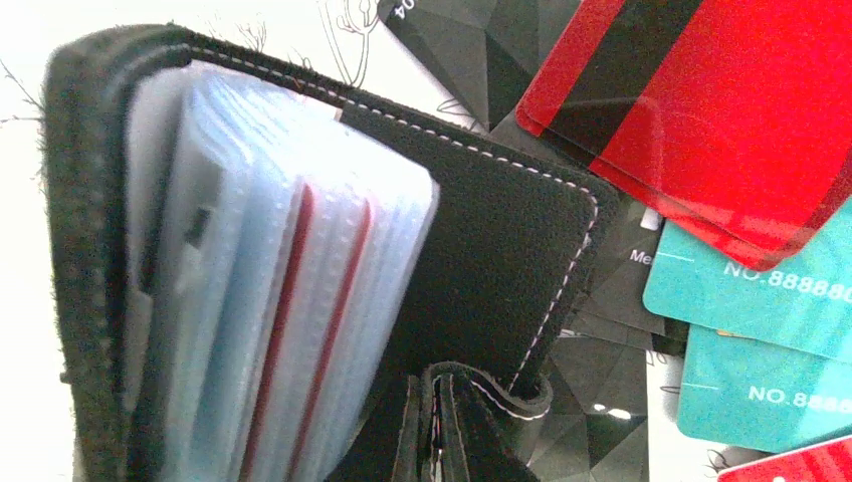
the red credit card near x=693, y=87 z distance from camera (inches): 2.9
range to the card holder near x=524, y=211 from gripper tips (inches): 1.8
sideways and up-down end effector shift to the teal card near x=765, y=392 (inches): right by 2.5; up by 0.4
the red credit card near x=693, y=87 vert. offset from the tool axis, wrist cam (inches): up by 2.5
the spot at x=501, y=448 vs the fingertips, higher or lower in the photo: lower
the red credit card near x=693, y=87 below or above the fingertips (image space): above
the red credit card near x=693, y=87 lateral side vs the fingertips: right
